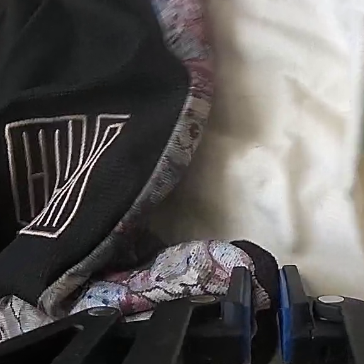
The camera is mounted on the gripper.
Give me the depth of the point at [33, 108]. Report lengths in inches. 10.1 in
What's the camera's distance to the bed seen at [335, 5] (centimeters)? 24.3 cm
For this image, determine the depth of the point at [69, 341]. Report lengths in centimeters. 8.4 cm
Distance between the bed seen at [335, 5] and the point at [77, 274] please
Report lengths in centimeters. 19.7 cm
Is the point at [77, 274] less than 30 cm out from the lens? yes
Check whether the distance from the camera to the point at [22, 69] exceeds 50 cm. no
